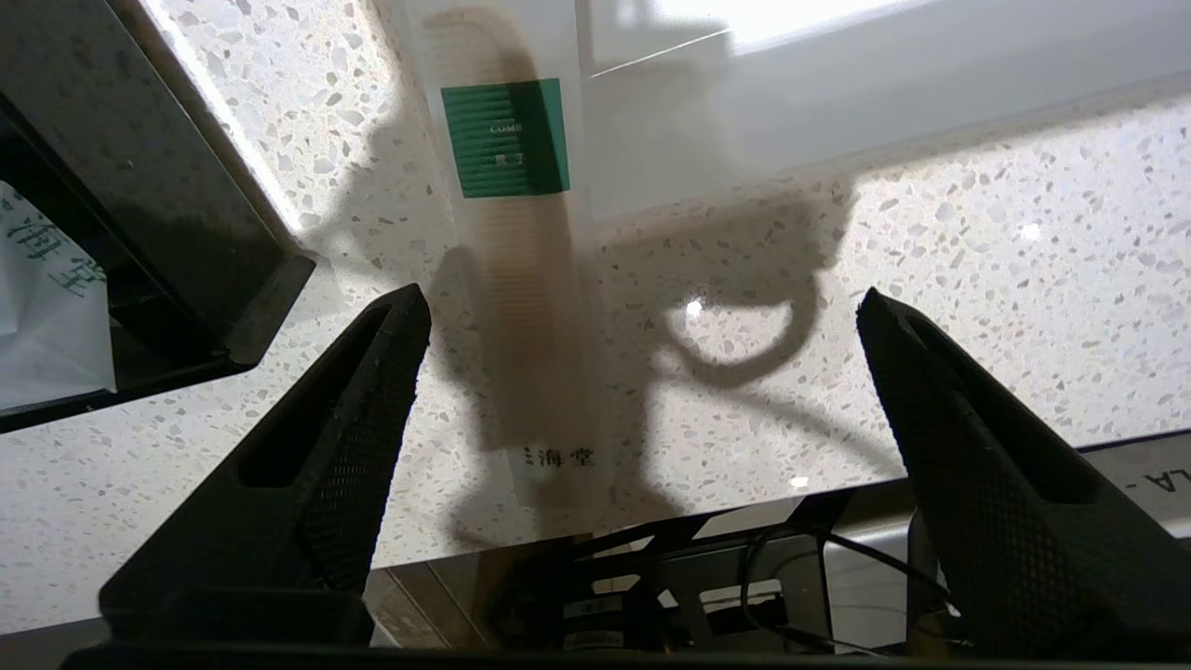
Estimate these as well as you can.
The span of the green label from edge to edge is 3 cm.
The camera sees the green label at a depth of 15 cm.
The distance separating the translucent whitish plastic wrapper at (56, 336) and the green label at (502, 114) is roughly 11 cm.
